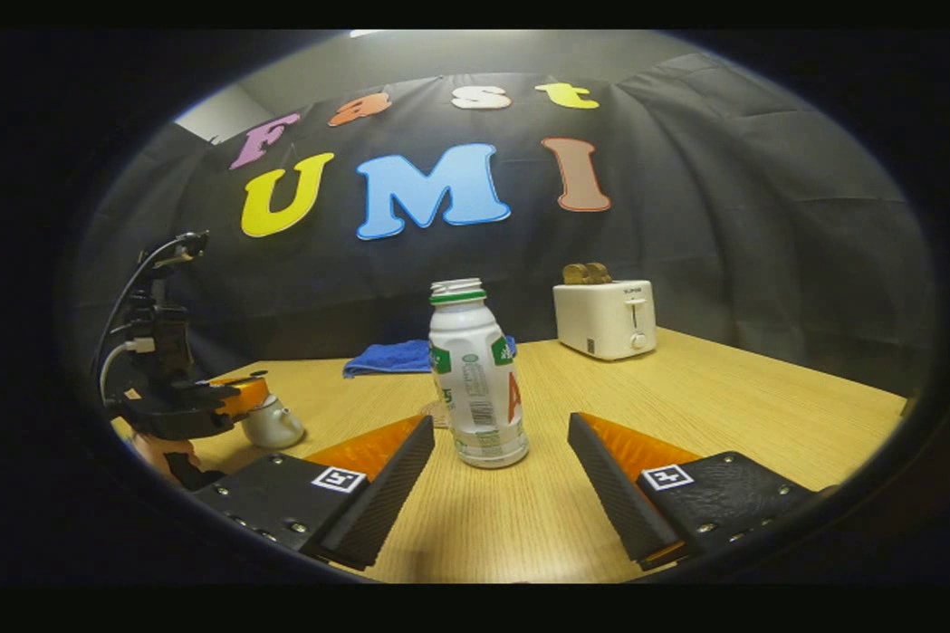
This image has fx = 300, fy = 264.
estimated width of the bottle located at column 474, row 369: 2.2 in
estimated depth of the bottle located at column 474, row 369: 7.5 in
